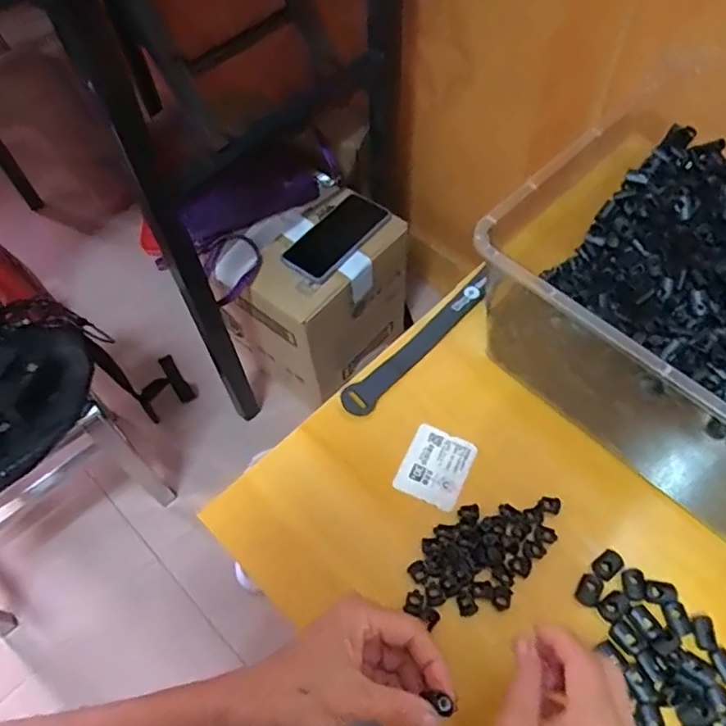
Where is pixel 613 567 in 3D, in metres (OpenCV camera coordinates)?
(0.173, 0.142, 0.410)

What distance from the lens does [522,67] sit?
0.781 metres

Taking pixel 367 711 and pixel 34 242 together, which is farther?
pixel 34 242

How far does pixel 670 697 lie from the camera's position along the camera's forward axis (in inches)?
14.54

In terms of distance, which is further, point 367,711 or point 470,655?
point 470,655

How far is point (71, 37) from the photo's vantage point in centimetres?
83.6

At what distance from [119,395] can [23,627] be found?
38.4 cm

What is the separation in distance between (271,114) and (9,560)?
2.598ft

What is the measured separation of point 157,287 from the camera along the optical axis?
4.352 feet

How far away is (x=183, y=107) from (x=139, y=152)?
73mm

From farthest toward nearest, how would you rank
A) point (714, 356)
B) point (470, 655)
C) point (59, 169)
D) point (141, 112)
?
point (59, 169), point (141, 112), point (714, 356), point (470, 655)

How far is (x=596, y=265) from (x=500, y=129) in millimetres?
400

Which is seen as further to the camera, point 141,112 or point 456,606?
point 141,112

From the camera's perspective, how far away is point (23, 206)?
4.602 feet

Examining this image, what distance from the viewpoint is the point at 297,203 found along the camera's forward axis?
0.911m

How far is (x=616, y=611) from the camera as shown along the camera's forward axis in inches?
15.68

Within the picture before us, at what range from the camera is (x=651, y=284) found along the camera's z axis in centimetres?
50.7

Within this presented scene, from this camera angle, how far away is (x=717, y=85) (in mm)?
590

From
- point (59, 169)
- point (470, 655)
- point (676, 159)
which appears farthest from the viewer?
point (59, 169)

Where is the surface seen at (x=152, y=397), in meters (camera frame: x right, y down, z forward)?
(-0.368, 0.060, 1.039)

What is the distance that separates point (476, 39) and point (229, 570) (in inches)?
32.74

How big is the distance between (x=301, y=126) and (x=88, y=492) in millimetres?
683

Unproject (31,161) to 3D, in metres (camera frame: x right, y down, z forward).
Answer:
(-0.683, -0.414, 1.220)
